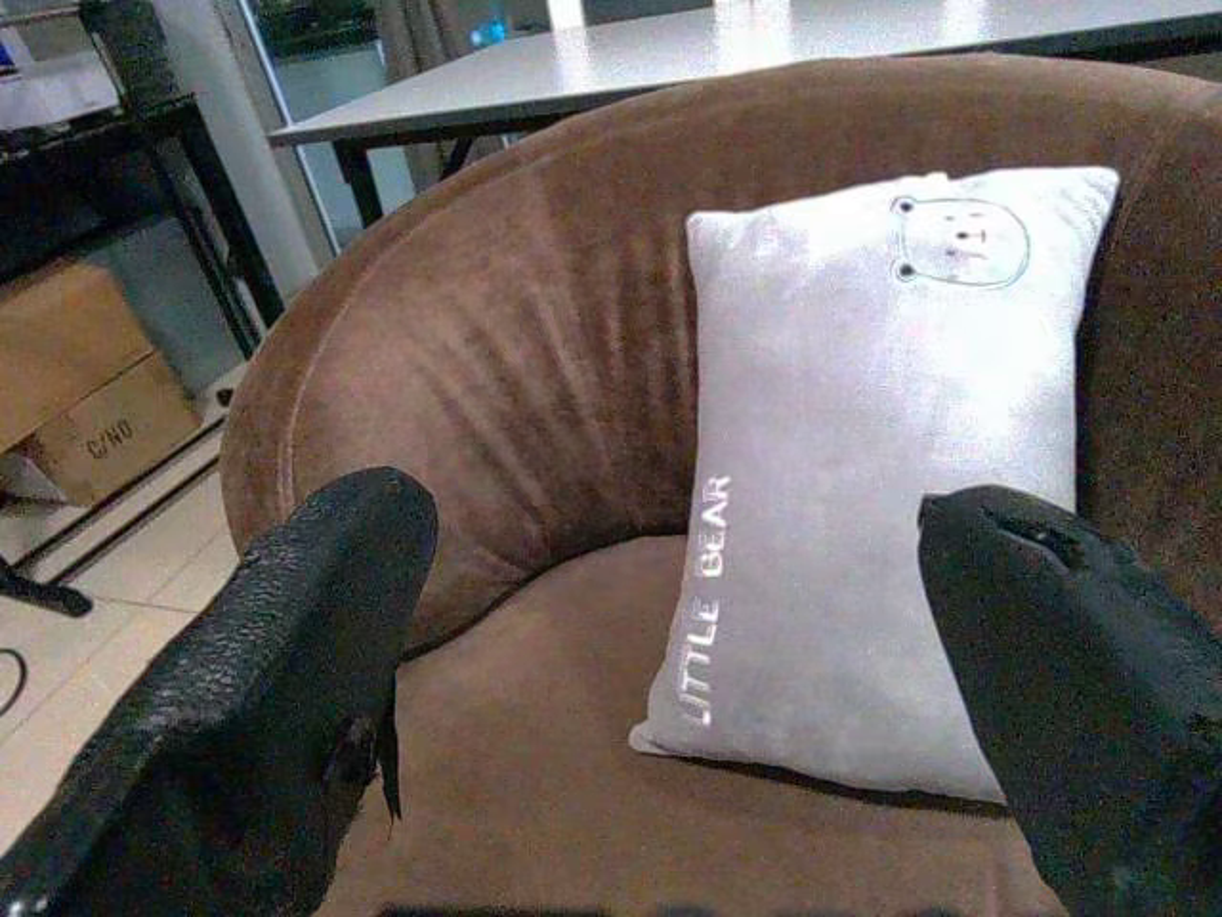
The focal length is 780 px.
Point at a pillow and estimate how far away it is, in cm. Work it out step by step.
Location: (888, 323)
Edges: (838, 782), (905, 179)
Size in pixels = √((905 − 838)² + (782 − 179)²) = 607 px
Actual size ≈ 38.1 cm
Depth = focal length × actual size / size in pixels = 780 × 38.1 / 607 = 49.0 cm
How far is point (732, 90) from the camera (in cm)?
65.9
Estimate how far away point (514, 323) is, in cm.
65.3
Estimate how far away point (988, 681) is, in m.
0.09
